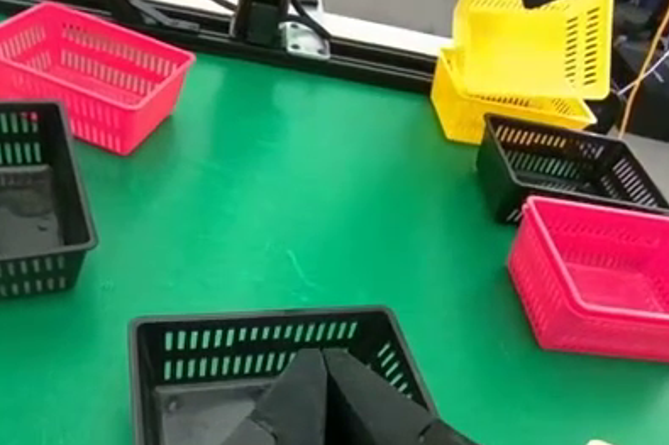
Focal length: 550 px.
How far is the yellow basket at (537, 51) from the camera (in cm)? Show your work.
True size ~ 15.1 cm
Edge pixels: (455, 32), (610, 40)
Apparent size = sqrt((610 - 455)**2 + (40 - 32)**2) = 155 px
Depth = focal length * true size / apparent size = 550 * 15.1 / 155 = 53.6 cm
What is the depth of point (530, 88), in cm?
56.7
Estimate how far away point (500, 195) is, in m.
0.475
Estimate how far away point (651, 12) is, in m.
3.035
